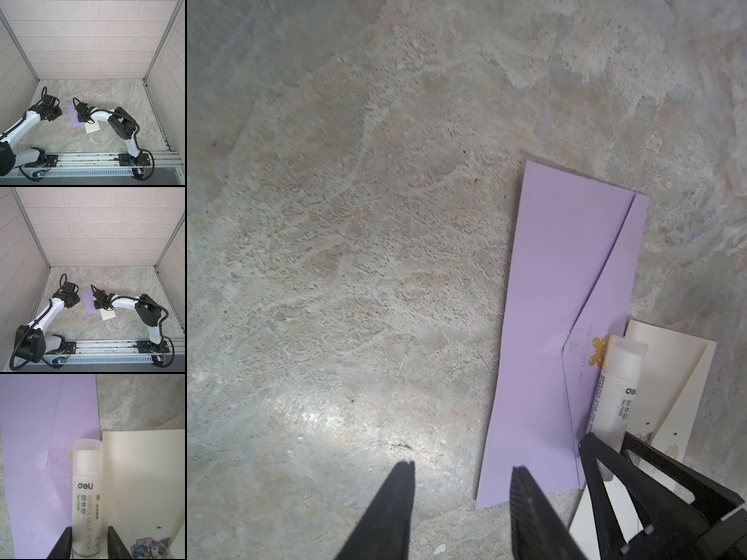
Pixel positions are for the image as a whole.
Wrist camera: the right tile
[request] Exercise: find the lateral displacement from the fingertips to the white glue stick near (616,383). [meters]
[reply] My estimate is 0.116 m to the right.
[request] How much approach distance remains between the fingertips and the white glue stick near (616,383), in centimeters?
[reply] Roughly 11.6 cm ahead of the tips.
